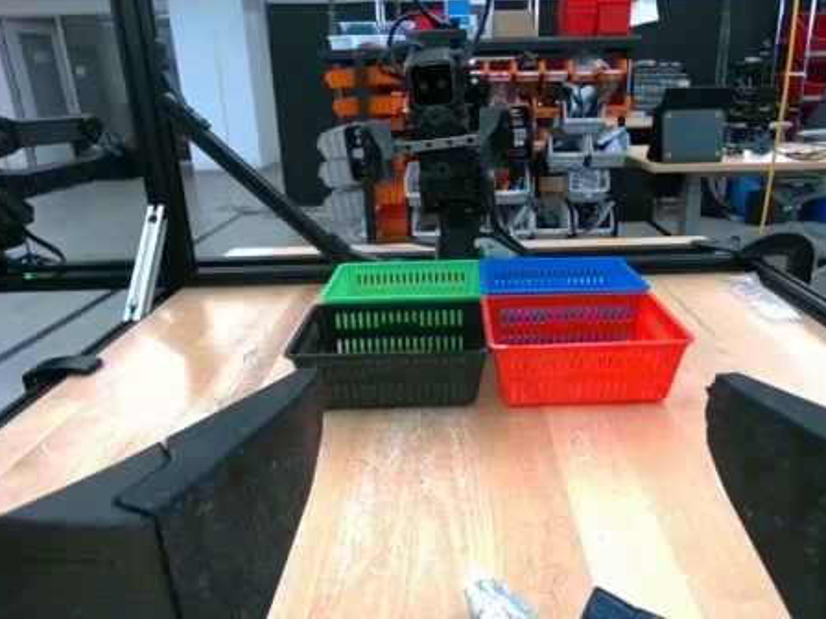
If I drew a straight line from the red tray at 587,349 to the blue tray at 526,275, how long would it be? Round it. about 19 cm
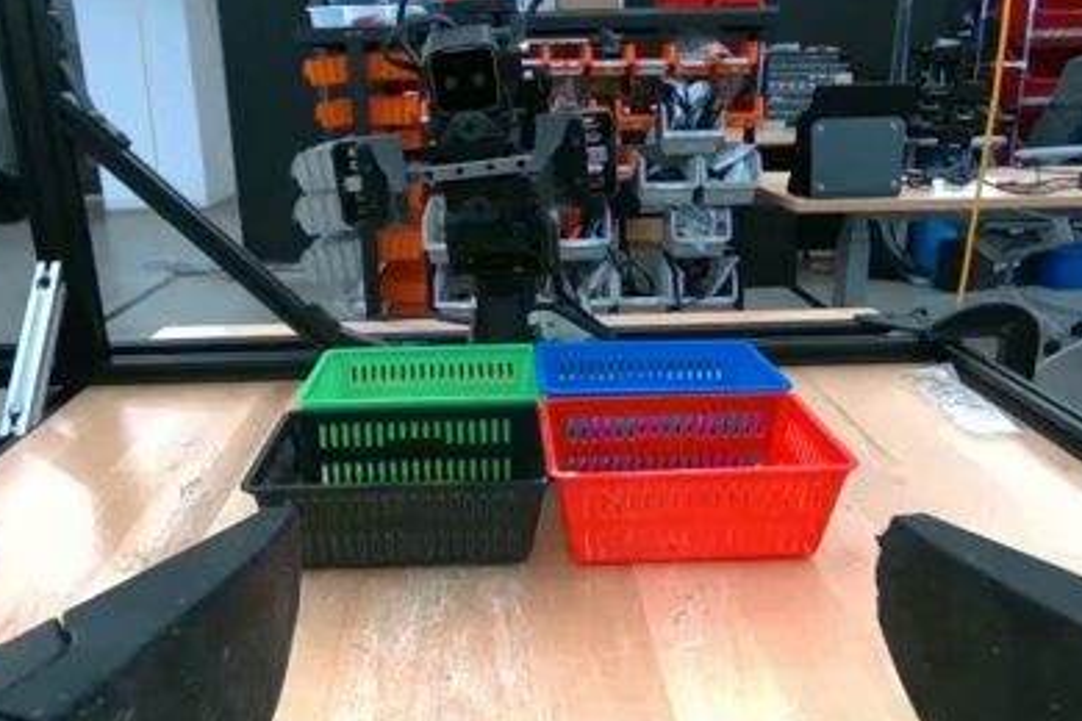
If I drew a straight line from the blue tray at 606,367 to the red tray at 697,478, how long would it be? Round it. about 19 cm
